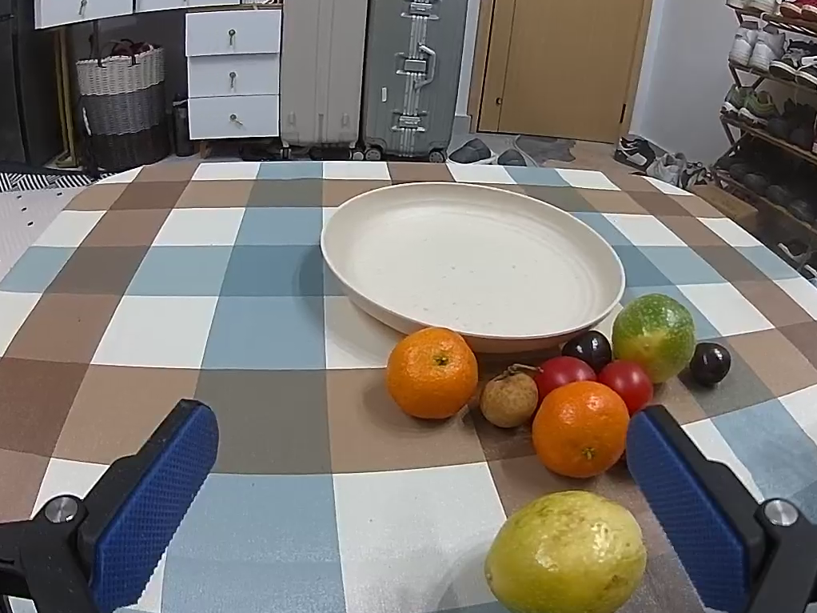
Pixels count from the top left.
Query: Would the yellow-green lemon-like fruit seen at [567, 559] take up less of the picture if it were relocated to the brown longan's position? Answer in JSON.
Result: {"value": "yes"}
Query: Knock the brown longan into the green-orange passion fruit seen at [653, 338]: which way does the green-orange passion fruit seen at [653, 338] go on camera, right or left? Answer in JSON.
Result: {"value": "right"}
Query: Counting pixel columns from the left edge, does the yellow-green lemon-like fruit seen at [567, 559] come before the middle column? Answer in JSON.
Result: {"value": "no"}
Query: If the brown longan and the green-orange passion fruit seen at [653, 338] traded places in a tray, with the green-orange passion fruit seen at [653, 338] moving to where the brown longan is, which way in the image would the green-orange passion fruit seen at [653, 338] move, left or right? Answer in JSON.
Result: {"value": "left"}
